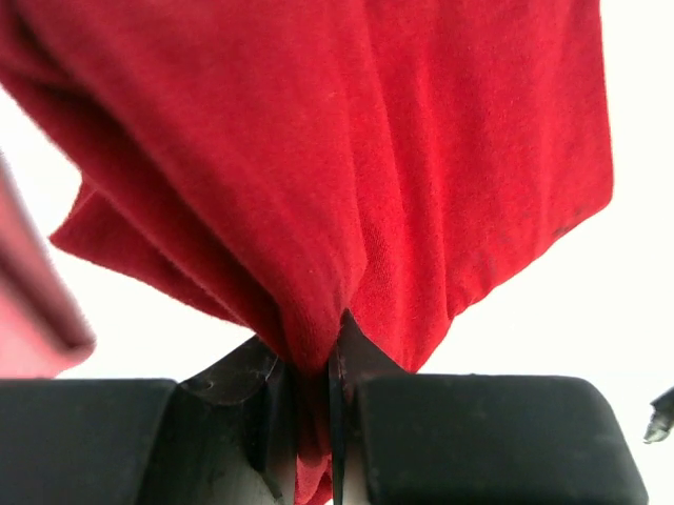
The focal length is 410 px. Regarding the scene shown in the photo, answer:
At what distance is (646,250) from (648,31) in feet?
0.655

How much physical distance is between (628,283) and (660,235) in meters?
0.051

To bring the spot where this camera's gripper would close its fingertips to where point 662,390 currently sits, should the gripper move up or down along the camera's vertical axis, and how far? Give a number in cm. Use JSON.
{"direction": "down", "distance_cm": 15.9}

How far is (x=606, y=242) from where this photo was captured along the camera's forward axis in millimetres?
341

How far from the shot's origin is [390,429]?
39 mm

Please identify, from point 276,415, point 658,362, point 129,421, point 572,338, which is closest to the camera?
point 129,421

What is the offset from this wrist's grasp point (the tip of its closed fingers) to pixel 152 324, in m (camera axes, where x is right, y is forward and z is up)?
(-0.084, 0.055, -0.016)

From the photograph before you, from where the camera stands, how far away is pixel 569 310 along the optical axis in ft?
1.188

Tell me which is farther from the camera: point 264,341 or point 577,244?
point 577,244

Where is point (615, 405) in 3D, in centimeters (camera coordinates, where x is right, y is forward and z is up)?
(2.3, 3.3, -1.2)

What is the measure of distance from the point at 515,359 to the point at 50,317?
34.2 cm

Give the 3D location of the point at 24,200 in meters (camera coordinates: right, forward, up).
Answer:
(-0.120, 0.159, 0.023)

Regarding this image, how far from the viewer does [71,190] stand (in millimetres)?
164

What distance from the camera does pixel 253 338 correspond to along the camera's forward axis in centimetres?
10.4

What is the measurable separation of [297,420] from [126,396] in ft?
0.240

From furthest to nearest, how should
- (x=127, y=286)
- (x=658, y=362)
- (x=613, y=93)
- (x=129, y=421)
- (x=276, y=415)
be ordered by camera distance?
(x=658, y=362) > (x=613, y=93) > (x=127, y=286) > (x=276, y=415) > (x=129, y=421)

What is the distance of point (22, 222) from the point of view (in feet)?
0.530

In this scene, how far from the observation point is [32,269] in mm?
169

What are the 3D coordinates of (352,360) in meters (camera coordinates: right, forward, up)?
(0.004, 0.089, -0.022)

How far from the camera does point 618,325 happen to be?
41.4 centimetres

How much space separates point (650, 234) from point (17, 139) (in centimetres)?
45.7

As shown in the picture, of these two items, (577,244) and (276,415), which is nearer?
(276,415)

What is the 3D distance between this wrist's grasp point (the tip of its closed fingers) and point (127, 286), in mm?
99

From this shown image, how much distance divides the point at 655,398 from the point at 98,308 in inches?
26.14

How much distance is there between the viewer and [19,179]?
0.156m

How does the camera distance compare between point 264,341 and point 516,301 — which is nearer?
point 264,341

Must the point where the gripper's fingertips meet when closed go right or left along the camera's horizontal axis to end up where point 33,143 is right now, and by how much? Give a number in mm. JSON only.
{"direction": "left", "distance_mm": 107}
